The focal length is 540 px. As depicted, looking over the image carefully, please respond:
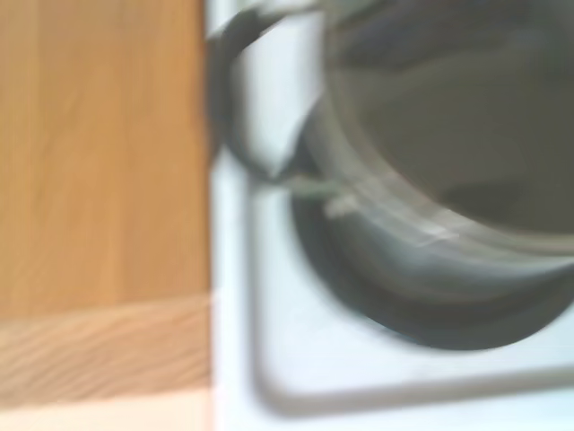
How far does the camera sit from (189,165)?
336mm

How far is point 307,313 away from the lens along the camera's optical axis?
314 mm

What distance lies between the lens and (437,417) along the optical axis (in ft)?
0.97

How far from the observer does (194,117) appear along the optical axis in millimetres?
343

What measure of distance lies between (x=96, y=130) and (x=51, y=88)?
0.04m

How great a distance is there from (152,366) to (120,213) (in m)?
0.10

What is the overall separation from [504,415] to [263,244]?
0.538 ft

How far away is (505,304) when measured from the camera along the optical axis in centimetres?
29.3

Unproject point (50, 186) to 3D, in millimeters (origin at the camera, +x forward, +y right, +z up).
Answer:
(337, -152, 20)

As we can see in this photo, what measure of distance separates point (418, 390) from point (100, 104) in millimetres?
259

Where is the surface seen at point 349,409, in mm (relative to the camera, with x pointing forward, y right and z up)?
(300, 30, -106)

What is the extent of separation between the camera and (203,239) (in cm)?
32.6

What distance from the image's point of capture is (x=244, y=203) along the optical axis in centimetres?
33.0

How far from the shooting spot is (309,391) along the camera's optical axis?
0.30 meters

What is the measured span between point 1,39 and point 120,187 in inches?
5.22

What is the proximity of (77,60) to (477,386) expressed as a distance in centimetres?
31.5

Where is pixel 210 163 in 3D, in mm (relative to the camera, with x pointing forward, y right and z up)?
(336, -53, 34)

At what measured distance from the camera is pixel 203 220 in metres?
0.33
